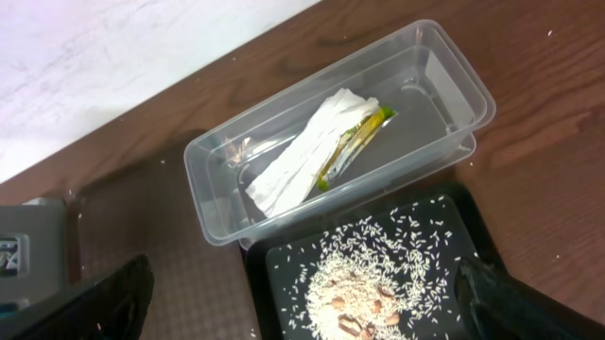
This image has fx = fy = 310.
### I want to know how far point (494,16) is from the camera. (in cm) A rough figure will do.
Approximately 40 cm.

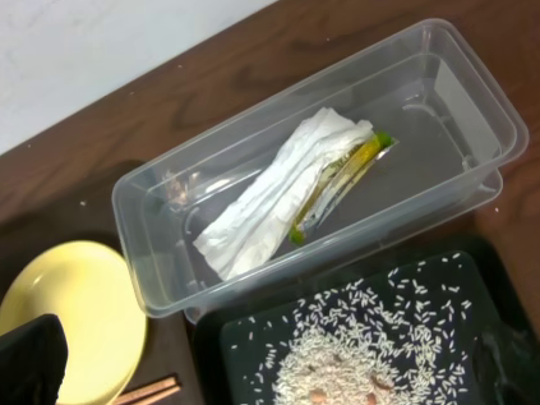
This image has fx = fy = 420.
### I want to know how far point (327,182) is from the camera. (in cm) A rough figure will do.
Approximately 39 cm.

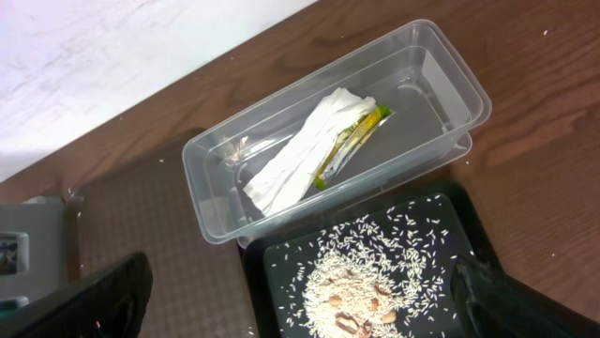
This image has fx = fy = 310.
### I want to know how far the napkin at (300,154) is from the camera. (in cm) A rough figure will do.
Approximately 41 cm.

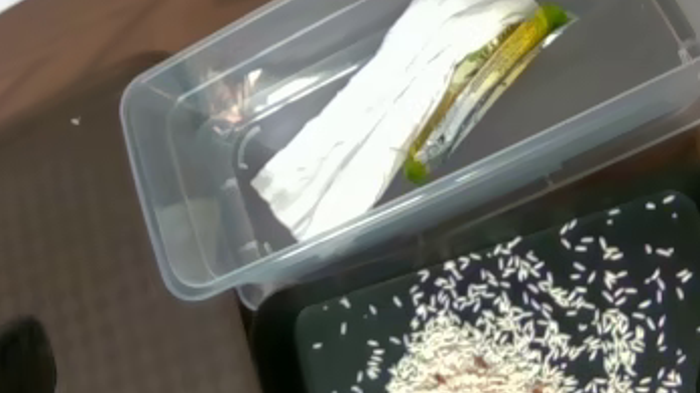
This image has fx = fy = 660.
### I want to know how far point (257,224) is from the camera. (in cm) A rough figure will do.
Approximately 43 cm.

